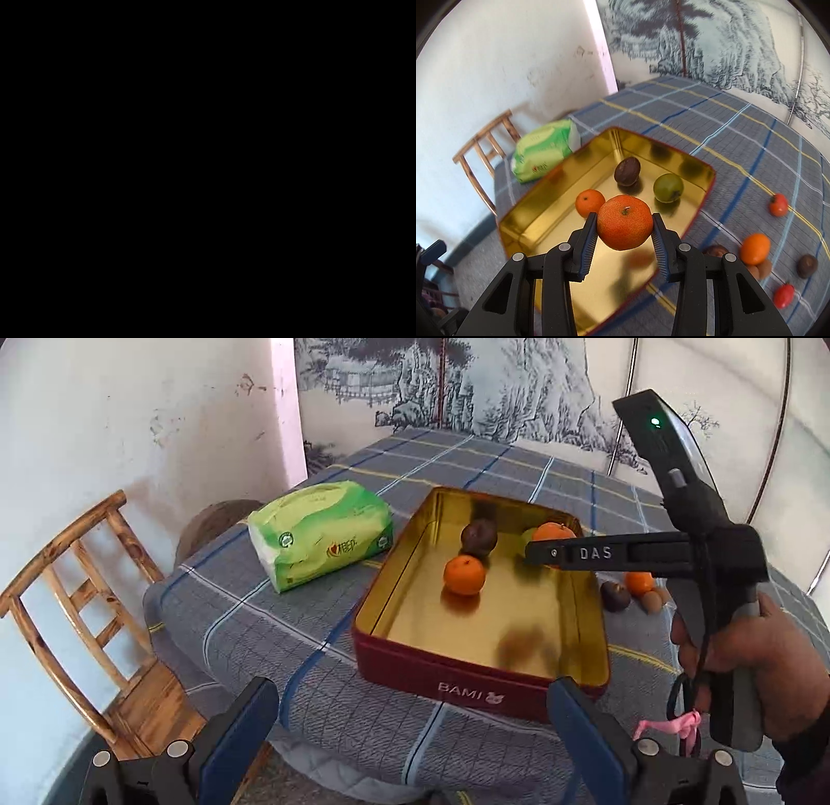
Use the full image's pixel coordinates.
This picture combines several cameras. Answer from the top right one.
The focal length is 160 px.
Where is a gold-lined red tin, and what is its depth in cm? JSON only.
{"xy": [540, 191], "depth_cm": 19.7}
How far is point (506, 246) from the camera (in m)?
0.144
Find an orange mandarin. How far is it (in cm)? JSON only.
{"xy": [624, 225], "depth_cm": 9.9}
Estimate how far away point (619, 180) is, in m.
0.213
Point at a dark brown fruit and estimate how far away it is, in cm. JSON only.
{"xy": [626, 168], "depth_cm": 20.9}
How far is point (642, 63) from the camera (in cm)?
68.4
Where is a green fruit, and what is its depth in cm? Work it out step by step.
Location: (667, 187)
Edges: (664, 174), (672, 202)
Size in pixels = sqrt((672 - 664)^2 + (202 - 174)^2) = 29 px
Real size ≈ 3.5 cm
Depth = focal length * real size / size in pixels = 160 * 3.5 / 29 = 19.3 cm
